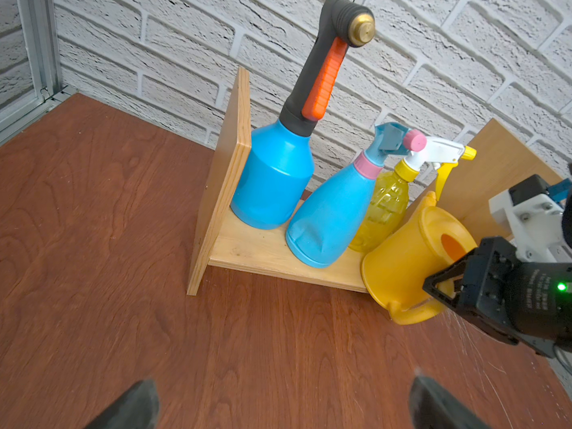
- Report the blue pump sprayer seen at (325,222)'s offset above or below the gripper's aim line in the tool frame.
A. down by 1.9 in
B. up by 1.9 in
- A.
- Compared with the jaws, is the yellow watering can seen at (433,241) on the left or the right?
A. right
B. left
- A.
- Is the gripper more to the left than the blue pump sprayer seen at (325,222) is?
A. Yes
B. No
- A.
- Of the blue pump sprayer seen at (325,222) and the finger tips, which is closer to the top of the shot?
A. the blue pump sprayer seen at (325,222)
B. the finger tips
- A.
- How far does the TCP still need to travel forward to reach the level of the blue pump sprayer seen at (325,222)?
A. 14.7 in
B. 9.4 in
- B.
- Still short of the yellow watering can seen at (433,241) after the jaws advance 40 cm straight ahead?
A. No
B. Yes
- A.
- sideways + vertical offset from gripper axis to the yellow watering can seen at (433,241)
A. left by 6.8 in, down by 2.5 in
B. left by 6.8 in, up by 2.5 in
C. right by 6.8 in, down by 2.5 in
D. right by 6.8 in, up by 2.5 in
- C.
